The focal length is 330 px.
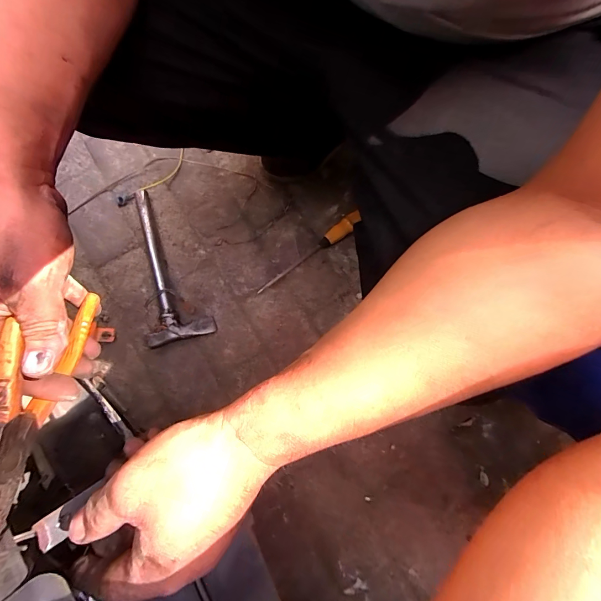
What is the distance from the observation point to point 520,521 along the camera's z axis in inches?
5.61

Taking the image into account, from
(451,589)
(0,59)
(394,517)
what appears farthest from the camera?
(394,517)

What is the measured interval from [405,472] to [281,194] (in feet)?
1.847

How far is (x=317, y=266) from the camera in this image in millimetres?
645

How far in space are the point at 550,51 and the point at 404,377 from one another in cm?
32.2

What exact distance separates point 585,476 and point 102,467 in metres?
0.616

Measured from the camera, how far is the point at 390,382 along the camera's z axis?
0.189 m

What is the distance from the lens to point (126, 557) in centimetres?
20.4

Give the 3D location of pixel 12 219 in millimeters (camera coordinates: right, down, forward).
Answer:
(-164, -47, 176)

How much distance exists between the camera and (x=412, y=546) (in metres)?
0.583

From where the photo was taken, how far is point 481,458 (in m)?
0.626

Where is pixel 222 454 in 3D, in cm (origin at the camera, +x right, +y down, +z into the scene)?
(-4.6, 8.9, 19.4)

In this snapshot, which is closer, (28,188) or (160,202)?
(28,188)

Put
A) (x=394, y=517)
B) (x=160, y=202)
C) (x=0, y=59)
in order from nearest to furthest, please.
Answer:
(x=0, y=59) < (x=394, y=517) < (x=160, y=202)

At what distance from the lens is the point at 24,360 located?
203 millimetres

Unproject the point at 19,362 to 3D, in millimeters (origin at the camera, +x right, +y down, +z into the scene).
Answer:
(-181, 39, 203)

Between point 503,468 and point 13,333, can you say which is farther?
point 503,468

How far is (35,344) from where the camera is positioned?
20.3 cm

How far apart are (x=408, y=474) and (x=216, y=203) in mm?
618

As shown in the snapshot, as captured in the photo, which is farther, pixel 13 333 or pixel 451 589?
pixel 13 333

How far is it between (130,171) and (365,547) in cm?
82.2

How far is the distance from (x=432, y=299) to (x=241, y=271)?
18.99 inches

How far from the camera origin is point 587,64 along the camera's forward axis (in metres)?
0.278
